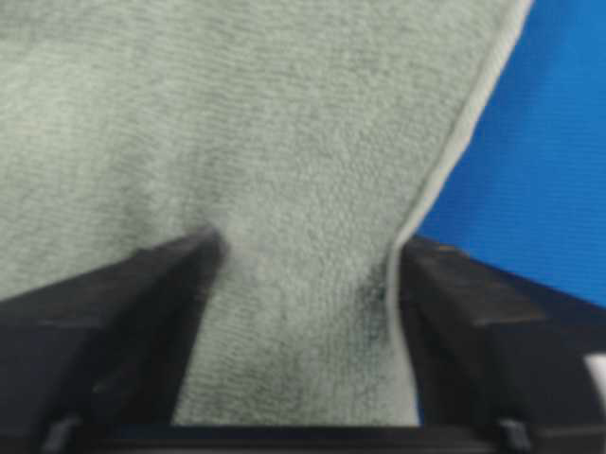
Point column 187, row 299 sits 0.141 m from the camera.
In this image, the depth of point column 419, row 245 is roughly 0.142 m.
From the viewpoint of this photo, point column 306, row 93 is 0.137 m away.
